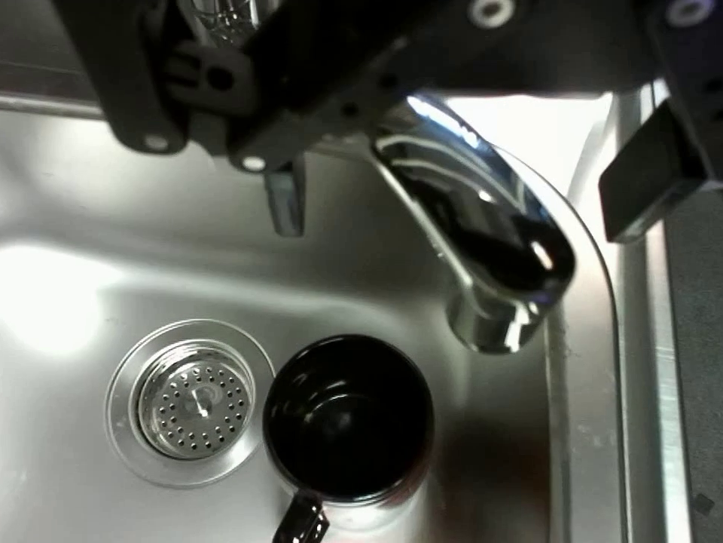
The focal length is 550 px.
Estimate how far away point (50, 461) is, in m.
0.351
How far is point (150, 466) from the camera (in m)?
0.354
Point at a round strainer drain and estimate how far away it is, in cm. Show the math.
Location: (193, 398)
Endpoints: (139, 421), (245, 384)
Apparent span = √((245 - 139)² + (421 - 384)²) = 112 px
Physical span ≈ 7.2 cm
Depth = focal length · physical span / apparent span = 550 · 7.2 / 112 = 35.4 cm
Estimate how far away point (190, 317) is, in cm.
38.9
